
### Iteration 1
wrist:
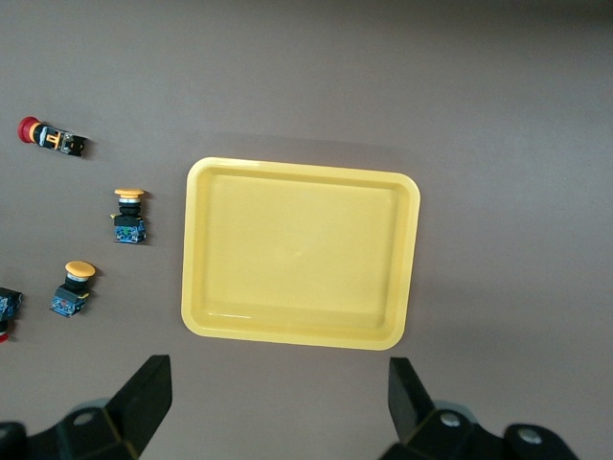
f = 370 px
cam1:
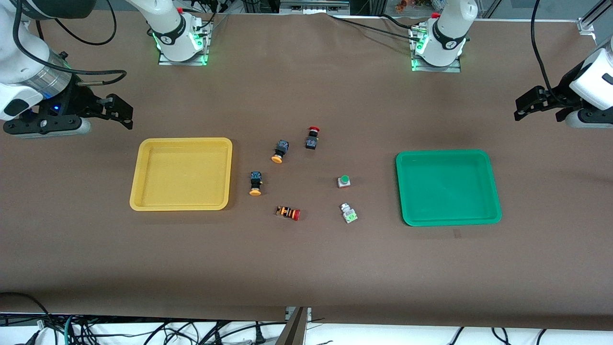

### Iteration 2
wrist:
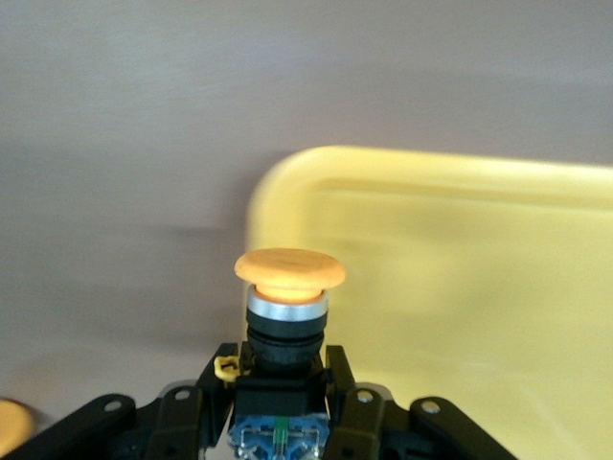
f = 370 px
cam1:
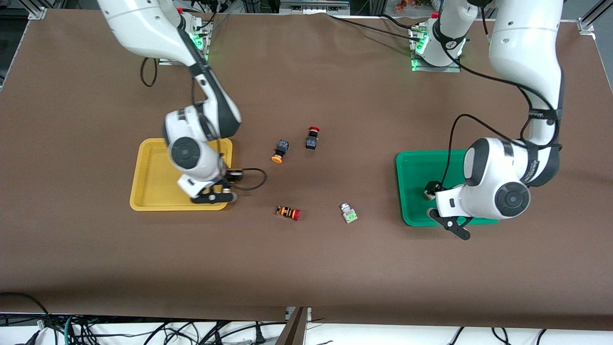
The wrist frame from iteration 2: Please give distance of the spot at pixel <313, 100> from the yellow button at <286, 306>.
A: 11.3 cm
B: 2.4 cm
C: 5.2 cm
A
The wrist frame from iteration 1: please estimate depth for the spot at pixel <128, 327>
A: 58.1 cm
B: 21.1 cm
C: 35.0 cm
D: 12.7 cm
A
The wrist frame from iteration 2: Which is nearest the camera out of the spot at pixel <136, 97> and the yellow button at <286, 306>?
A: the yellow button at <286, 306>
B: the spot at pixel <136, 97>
A
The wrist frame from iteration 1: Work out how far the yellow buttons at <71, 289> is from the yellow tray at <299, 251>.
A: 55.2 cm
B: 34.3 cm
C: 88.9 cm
B
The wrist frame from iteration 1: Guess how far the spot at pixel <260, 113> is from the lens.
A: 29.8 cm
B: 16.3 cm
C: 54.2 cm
C
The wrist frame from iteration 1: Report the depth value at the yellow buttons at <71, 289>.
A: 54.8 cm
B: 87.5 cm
A
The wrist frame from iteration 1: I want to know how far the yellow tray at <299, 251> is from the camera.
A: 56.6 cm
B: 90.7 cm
A
